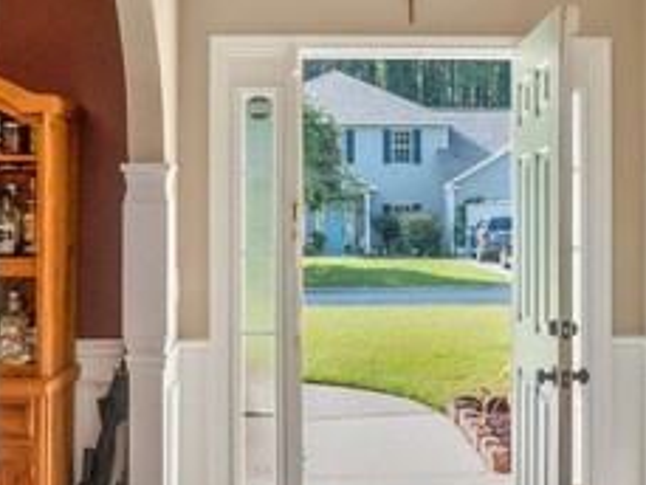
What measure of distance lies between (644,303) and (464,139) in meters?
15.1

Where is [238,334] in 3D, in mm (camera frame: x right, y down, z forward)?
(-350, 386, 4469)

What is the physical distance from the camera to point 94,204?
450 cm

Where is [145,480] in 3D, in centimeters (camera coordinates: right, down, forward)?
(-67, 90, 404)

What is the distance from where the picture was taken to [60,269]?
13.8 feet

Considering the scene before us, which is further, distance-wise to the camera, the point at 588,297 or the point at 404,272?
the point at 404,272

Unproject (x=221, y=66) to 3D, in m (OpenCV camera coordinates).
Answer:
(-0.42, -0.73, 4.44)

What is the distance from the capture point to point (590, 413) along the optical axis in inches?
175

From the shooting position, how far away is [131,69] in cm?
398

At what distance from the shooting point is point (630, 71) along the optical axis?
4.42 m

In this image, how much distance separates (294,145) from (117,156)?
75cm

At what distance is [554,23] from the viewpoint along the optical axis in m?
3.54

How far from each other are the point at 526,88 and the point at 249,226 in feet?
4.21

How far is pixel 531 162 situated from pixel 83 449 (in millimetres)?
2159

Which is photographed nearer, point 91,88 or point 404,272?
point 91,88

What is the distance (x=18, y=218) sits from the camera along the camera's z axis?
4.17 metres

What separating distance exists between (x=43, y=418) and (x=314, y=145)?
40.5 ft

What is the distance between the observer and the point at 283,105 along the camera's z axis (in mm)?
4447

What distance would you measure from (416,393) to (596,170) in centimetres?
594

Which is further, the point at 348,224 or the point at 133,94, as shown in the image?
the point at 348,224

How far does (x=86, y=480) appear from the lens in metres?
4.29
